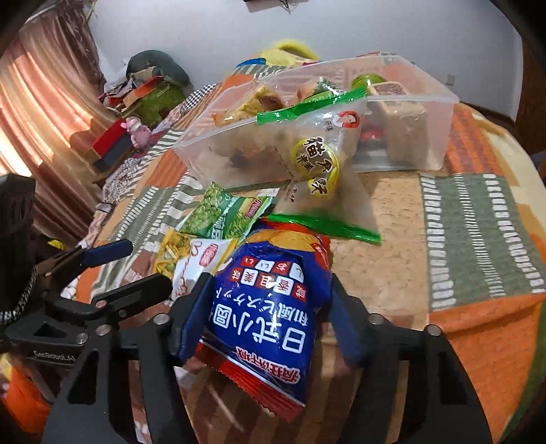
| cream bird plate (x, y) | cream bird plate not found |
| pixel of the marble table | not visible |
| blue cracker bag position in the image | <270, 307> |
